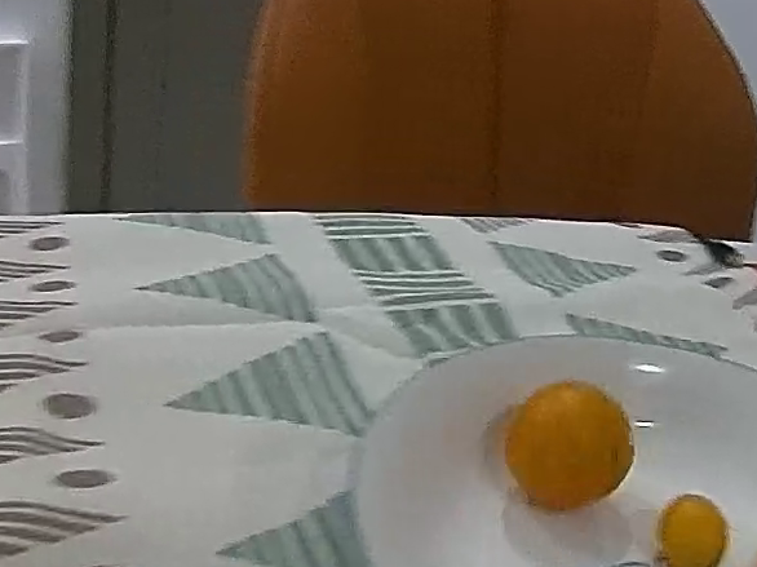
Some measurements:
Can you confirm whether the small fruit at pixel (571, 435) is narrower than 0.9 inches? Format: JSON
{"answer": false}
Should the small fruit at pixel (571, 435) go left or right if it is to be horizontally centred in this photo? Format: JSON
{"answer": "left"}
